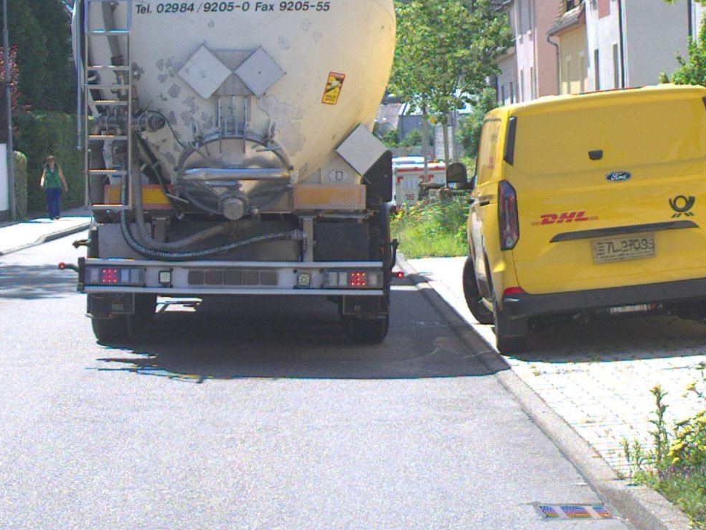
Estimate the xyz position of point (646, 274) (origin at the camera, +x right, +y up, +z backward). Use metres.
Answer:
(2.17, -0.07, -18.47)

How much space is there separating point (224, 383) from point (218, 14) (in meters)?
2.82

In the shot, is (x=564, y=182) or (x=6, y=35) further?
(x=6, y=35)

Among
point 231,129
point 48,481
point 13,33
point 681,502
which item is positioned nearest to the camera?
point 681,502

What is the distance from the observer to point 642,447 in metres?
13.0

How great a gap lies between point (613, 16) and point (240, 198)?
51.9 m

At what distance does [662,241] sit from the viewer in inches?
724

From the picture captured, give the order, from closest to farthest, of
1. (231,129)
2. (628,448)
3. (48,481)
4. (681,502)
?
(681,502) < (48,481) < (628,448) < (231,129)

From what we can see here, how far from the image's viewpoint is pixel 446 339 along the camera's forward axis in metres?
21.5

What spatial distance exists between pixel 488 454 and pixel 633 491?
77.7 inches

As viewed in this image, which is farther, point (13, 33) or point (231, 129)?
point (13, 33)

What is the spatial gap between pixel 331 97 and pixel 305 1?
0.74 metres

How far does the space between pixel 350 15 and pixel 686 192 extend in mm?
2801

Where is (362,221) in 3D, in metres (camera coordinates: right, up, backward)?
(0.07, 0.32, -18.93)

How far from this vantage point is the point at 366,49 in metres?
18.5

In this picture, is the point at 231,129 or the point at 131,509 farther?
the point at 231,129

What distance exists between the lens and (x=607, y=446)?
13.2 metres

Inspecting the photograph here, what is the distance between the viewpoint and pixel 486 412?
15.5 metres

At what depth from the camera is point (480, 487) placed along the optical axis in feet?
38.9

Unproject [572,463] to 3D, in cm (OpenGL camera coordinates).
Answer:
(112, -101, -1278)

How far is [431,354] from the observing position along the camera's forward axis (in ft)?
65.9

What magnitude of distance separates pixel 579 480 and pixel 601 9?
5981 centimetres

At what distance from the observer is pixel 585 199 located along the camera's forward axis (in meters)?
18.5
